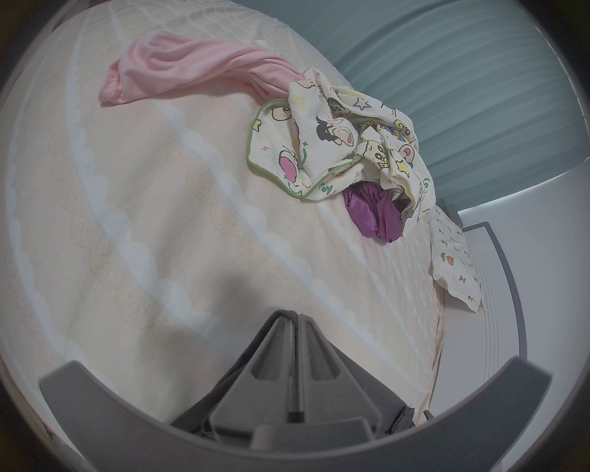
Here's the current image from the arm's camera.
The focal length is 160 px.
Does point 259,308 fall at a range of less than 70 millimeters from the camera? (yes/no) no
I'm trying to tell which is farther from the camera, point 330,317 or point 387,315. Point 387,315, I'd say.
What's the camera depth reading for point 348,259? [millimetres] Estimated at 183 millimeters.
